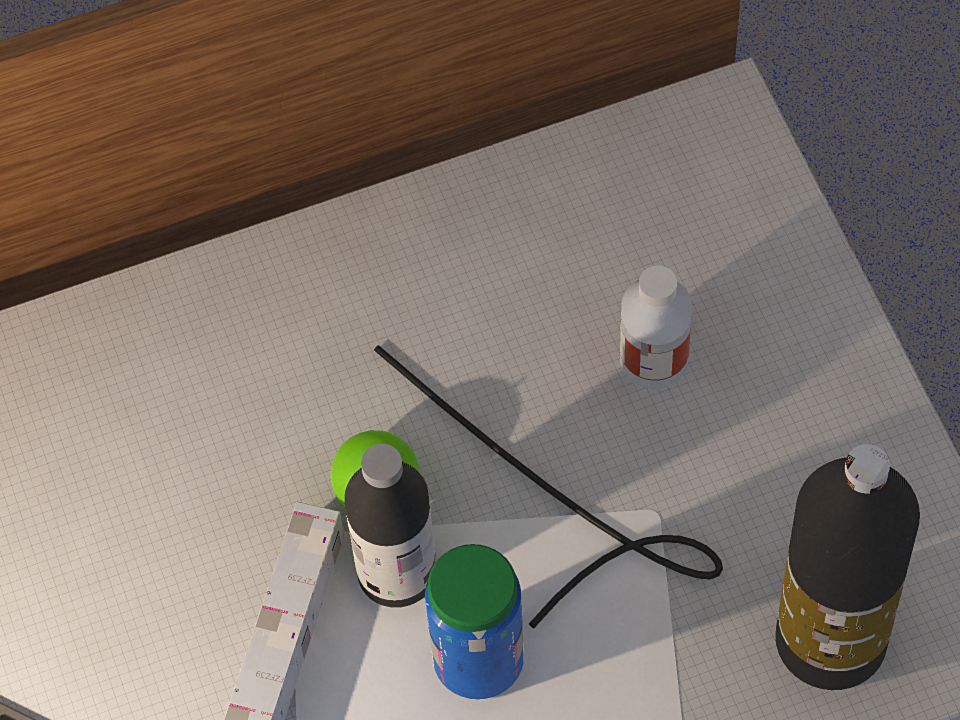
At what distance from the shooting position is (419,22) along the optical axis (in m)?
2.290

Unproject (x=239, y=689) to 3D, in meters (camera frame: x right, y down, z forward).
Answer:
(-0.184, 0.252, 2.108)

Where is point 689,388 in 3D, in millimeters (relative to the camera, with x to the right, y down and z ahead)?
(173, 24, 2272)

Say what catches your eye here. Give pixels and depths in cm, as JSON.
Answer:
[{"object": "jar", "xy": [475, 621], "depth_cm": 201.9}]

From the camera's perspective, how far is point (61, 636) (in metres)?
2.185

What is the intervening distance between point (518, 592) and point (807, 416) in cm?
34.2

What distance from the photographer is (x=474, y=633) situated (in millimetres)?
2033

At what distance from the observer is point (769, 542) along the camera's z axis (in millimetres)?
2204

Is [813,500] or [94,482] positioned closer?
[813,500]

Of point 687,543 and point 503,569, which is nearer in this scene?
point 503,569

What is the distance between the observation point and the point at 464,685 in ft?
6.954

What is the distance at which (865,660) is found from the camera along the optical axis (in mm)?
2101

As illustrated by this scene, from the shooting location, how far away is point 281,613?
7.012 ft

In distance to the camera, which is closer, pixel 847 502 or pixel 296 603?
pixel 847 502

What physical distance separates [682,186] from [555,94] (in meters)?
0.168

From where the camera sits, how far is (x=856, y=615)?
6.602 ft

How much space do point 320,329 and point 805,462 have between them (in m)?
0.419

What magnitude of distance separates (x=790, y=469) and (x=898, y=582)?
0.836ft
